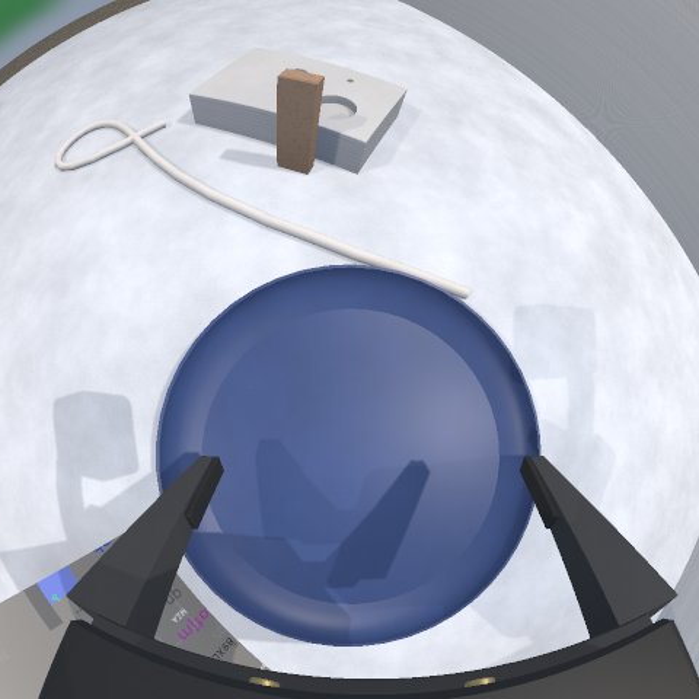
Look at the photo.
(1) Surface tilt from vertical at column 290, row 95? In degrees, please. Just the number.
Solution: 0
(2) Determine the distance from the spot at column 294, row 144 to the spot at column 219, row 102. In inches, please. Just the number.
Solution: 2.8
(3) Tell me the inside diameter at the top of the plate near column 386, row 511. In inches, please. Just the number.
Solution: 6.9
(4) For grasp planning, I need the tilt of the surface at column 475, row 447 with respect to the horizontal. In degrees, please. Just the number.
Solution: 0
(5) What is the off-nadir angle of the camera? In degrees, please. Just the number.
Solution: 17
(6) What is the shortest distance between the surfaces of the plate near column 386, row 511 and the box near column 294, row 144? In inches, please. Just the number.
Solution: 3.0
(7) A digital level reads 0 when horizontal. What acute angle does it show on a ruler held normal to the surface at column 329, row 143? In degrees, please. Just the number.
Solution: 0
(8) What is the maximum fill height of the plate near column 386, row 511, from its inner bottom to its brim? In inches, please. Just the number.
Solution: 0.6
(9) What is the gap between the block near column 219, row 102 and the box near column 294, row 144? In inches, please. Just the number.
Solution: 0.3
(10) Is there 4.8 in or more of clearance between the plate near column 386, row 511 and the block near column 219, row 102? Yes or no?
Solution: no
